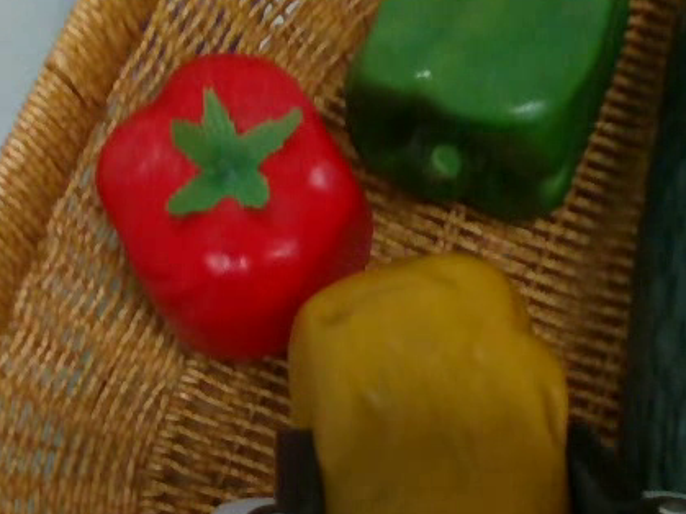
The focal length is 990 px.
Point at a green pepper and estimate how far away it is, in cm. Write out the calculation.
Position in the image: (485, 82)
Edge pixels: (362, 46), (600, 108)
Span in the image = √((600 - 362)² + (108 - 46)²) = 246 px
Real span ≈ 6.1 cm
Distance = focal length × real span / span in the image = 990 × 6.1 / 246 = 24.5 cm
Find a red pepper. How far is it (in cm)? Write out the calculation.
Position in the image: (234, 205)
Edge pixels: (134, 269), (336, 146)
Span in the image = √((336 - 134)² + (269 - 146)²) = 237 px
Real span ≈ 5.8 cm
Distance = focal length × real span / span in the image = 990 × 5.8 / 237 = 24.2 cm
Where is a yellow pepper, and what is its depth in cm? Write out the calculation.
Position in the image: (428, 419)
Edge pixels: (320, 464), (567, 434)
Span in the image = √((567 - 320)² + (464 - 434)²) = 249 px
Real span ≈ 4.3 cm
Distance = focal length × real span / span in the image = 990 × 4.3 / 249 = 17.1 cm
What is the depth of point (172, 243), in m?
0.238
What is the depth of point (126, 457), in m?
0.282
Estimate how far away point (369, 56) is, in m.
0.242
